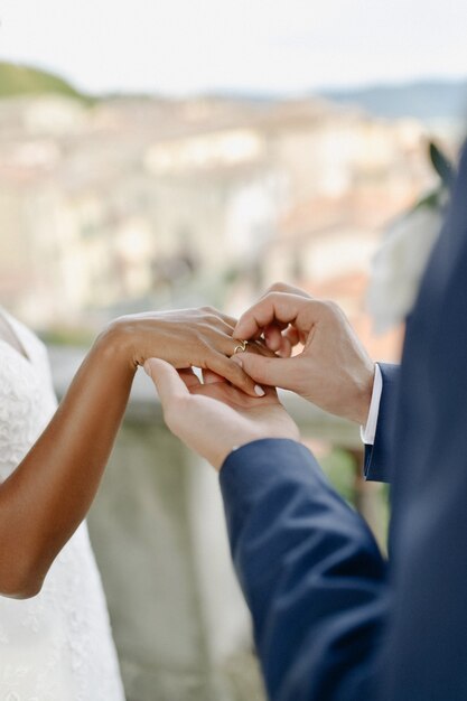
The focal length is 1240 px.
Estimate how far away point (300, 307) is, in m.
1.199
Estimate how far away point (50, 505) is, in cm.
116.8
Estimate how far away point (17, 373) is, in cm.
124.5
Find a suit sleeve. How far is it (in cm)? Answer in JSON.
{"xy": [383, 428], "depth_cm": 110.4}
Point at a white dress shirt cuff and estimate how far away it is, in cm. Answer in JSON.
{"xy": [373, 409], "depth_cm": 111.6}
